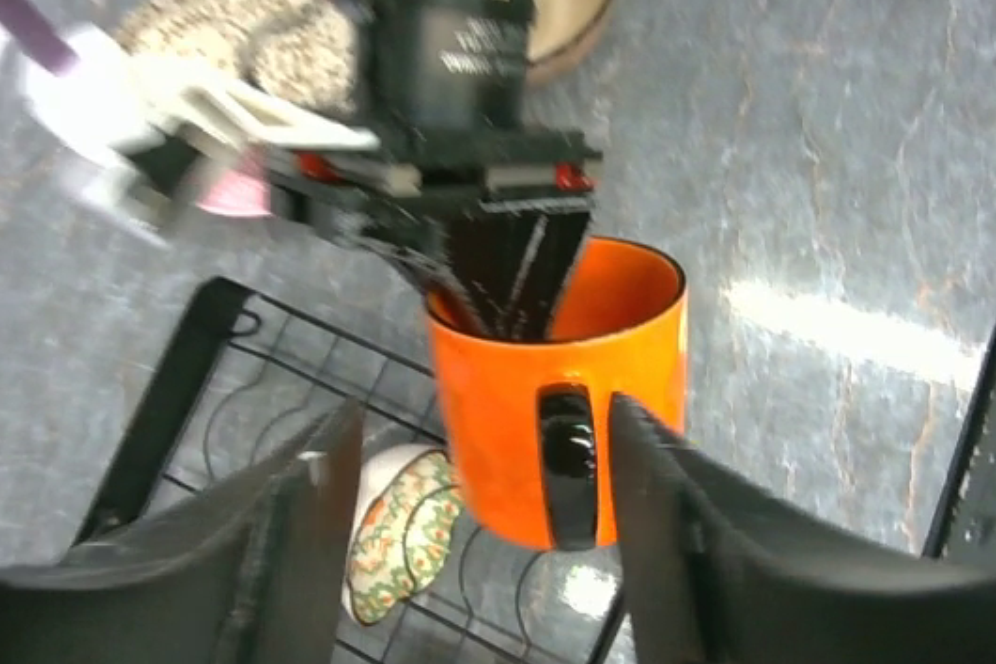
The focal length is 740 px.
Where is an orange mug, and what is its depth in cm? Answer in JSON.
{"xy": [525, 405], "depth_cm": 22.1}
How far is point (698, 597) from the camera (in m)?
0.081
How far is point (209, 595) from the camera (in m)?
0.068
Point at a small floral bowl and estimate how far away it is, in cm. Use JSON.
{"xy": [412, 503], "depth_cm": 43.0}
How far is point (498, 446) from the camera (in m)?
0.238
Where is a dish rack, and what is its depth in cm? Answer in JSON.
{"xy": [515, 625], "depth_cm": 41.8}
